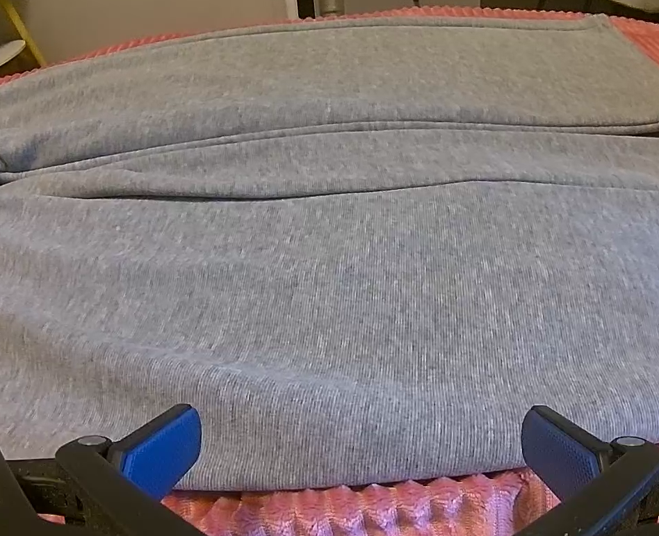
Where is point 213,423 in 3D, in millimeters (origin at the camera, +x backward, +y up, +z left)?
(-199, -62, 47)

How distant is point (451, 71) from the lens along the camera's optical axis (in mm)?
378

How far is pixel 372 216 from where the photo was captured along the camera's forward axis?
271mm

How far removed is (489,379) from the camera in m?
0.201

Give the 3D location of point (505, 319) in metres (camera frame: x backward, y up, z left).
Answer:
(-0.222, -0.022, -0.078)

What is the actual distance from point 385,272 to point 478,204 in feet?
0.224

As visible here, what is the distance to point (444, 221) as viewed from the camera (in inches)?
10.43

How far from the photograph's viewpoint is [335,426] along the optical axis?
0.193 metres

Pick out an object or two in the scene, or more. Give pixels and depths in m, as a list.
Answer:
- grey pants (327,263): 0.255 m

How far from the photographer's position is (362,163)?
29.8 centimetres

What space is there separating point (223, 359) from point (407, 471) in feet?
0.307

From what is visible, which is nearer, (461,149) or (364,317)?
(364,317)

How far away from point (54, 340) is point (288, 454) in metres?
0.143

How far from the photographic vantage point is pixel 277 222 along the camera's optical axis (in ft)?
0.911

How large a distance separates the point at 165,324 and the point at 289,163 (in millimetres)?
121

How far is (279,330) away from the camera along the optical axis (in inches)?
9.16

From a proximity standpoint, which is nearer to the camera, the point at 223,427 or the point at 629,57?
the point at 223,427

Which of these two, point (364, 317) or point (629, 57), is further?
point (629, 57)
